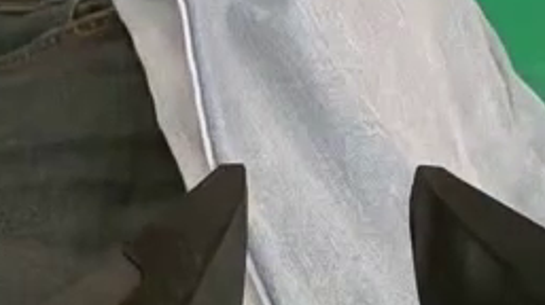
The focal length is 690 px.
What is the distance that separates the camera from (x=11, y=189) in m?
0.266

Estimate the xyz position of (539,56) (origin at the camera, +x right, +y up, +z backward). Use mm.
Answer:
(154, 56, -396)

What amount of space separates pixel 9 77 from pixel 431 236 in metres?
0.247

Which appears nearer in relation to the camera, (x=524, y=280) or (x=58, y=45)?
(x=524, y=280)

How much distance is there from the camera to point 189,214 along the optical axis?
0.284ft

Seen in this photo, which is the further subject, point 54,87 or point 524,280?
point 54,87

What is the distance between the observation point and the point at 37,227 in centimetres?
26.0

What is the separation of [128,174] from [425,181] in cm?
19.1

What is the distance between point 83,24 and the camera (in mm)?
308

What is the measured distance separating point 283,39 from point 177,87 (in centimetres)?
5.5

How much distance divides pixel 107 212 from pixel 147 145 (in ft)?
0.106

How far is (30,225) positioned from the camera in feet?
0.854

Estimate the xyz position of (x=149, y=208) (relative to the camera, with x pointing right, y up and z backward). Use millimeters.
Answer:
(-48, -21, -269)

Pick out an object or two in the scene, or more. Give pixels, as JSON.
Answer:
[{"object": "light blue leg", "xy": [350, 60]}]

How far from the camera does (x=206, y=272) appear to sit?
2.89 inches

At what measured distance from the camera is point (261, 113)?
0.292 m

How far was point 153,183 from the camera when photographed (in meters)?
0.274
